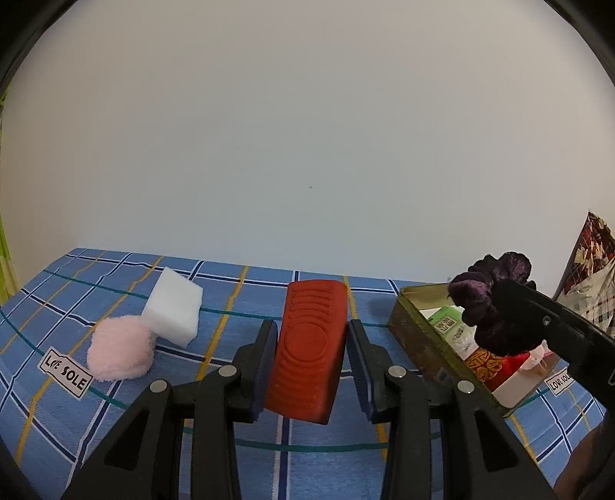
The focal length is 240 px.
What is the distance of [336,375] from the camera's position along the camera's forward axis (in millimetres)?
103

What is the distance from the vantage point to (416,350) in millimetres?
219

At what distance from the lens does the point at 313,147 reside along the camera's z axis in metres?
0.296

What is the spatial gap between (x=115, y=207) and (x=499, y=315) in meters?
0.517

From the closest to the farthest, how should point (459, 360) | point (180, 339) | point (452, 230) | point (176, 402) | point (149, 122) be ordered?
point (176, 402) → point (459, 360) → point (180, 339) → point (149, 122) → point (452, 230)

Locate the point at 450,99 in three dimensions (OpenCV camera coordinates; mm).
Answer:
(210, -241, 249)

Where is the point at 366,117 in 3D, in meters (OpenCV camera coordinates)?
(0.078, -0.194, 0.275)

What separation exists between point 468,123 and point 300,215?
0.310 metres

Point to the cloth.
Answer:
(259, 470)

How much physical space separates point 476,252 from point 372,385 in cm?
41.8

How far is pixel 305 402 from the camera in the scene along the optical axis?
93 millimetres

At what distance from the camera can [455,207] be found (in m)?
0.331

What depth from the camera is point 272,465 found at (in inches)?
4.56

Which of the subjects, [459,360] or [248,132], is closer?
[459,360]

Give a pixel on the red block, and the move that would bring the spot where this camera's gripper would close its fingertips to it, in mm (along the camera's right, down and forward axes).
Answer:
(307, 350), offset (-1, 8, -22)

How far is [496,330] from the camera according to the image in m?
0.094

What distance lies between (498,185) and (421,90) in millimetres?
213

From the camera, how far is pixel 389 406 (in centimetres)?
6.6

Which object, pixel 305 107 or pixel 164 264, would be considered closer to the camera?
pixel 305 107
